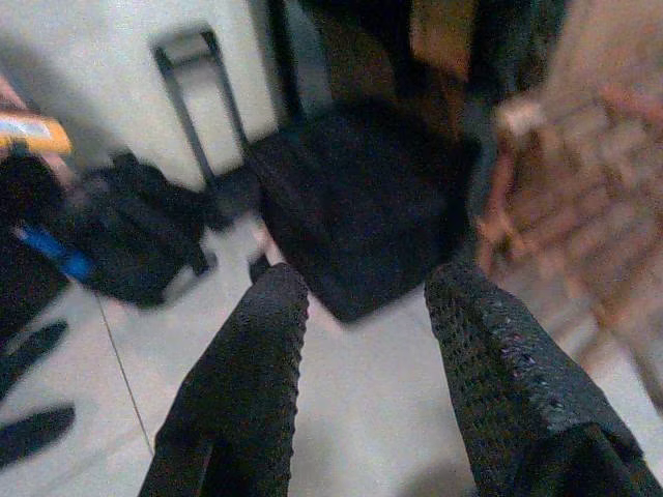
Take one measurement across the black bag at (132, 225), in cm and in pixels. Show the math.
Real size ≈ 25.7 cm
Edges: (94, 171), (171, 280)
Apparent size = √((171 − 94)² + (280 − 171)²) = 133 px
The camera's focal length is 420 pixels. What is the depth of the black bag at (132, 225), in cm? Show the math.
Depth = focal length × real size ÷ apparent size = 420 × 25.7 ÷ 133 = 81.2 cm
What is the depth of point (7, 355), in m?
0.833
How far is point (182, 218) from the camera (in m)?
0.885
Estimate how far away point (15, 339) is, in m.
0.864
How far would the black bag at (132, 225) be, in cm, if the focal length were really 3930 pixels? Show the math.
Depth = focal length × real size ÷ apparent size = 3930 × 25.7 ÷ 133 = 759.4 cm
